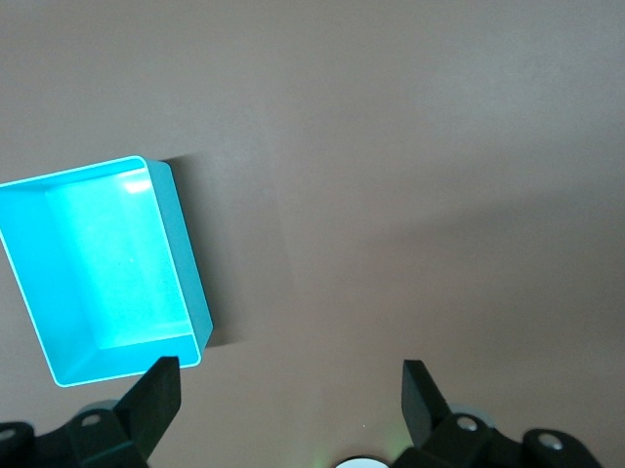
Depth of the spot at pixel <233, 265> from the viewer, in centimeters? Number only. 64.6
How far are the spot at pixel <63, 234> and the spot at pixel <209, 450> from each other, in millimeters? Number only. 480
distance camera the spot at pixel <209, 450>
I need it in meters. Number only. 0.721
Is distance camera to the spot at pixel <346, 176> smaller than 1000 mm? yes
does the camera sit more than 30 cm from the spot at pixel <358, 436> yes
